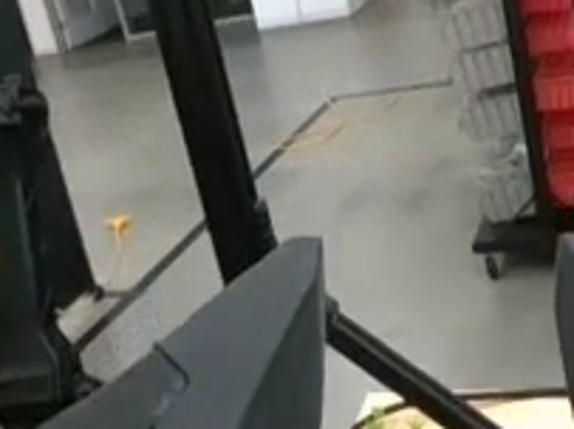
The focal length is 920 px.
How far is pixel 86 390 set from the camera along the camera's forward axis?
34.13 inches

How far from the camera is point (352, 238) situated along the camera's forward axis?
3490 mm

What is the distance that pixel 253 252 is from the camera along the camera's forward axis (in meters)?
0.727

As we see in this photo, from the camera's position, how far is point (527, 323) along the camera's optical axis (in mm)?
2639

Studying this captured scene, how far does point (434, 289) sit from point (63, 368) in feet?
7.274

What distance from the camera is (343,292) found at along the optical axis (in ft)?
10.212

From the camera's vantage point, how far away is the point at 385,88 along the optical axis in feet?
17.017

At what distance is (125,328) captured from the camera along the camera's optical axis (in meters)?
3.270

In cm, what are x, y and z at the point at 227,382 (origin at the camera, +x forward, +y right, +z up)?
(7.0, -0.4, -1.2)

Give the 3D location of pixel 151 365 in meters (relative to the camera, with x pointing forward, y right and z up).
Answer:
(0.074, -0.010, -0.012)

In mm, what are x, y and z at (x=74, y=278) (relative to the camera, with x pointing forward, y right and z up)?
(3375, -757, -220)

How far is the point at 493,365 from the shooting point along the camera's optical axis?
8.183ft

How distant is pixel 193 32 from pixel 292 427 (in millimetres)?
613

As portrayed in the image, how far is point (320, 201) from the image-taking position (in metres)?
3.940
